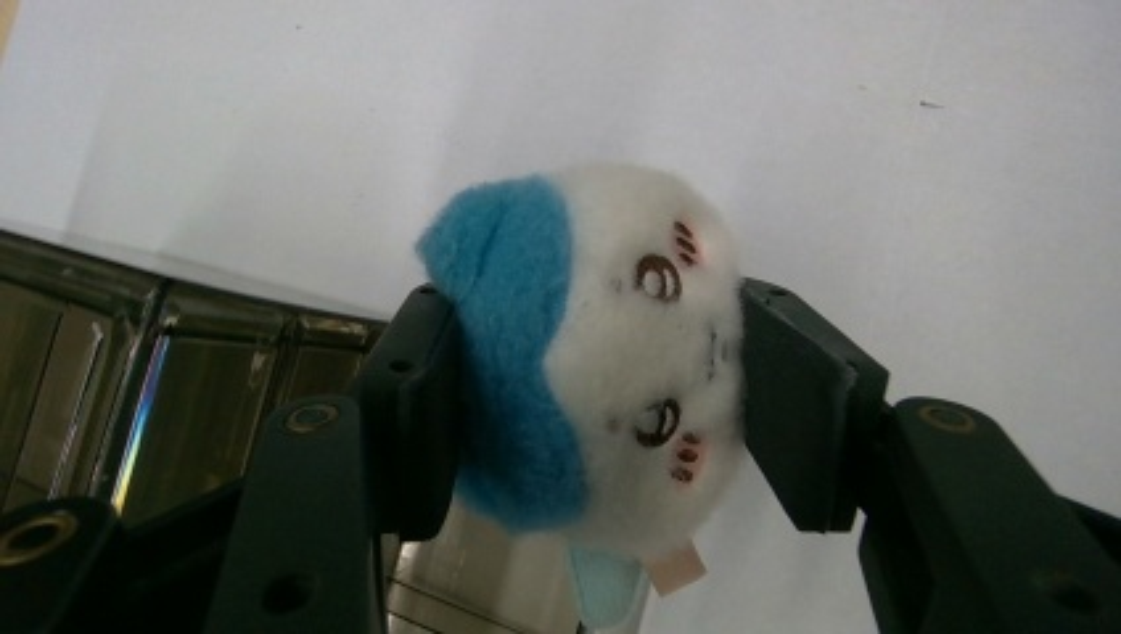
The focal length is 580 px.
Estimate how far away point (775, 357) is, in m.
0.079
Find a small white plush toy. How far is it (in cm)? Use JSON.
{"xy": [596, 363], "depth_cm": 7.2}
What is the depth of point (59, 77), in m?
0.247
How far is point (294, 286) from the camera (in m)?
0.210
